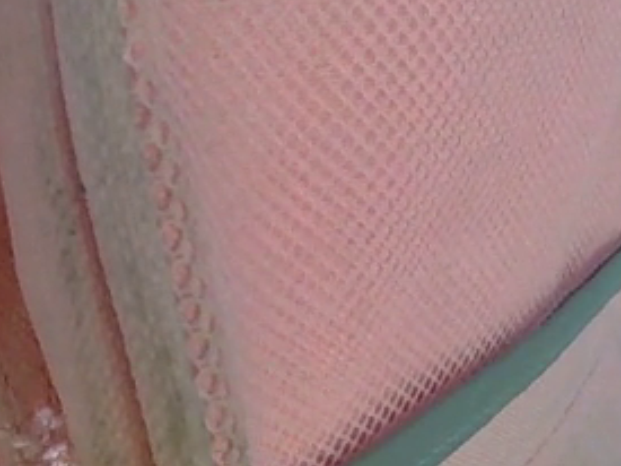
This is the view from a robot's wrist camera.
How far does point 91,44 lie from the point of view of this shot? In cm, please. 7.4 centimetres.
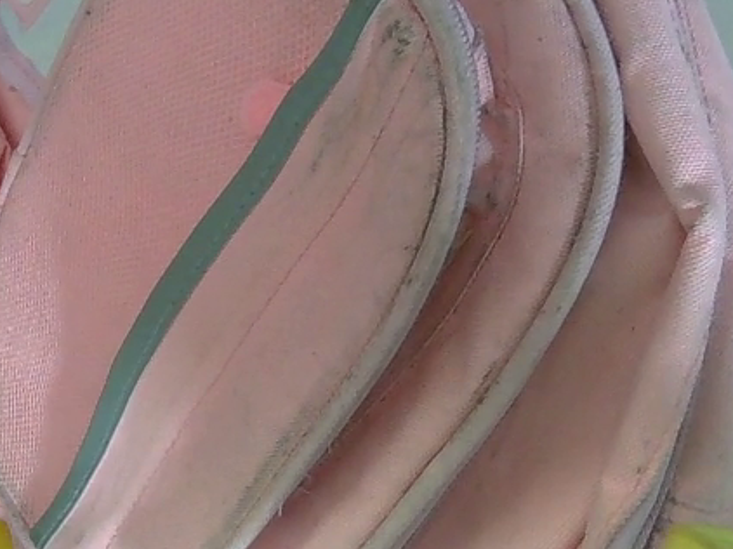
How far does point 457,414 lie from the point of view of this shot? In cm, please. 14.8 centimetres.
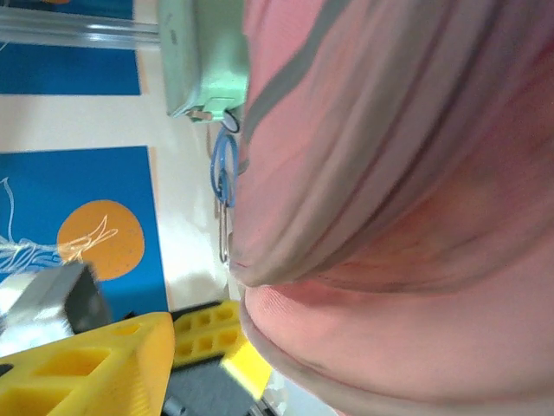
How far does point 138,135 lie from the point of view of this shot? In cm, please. 72.1 centimetres.
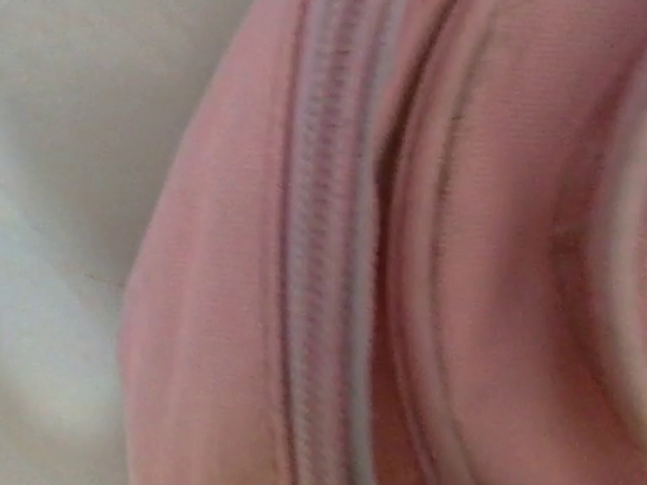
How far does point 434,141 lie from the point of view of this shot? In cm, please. 10.6 centimetres.
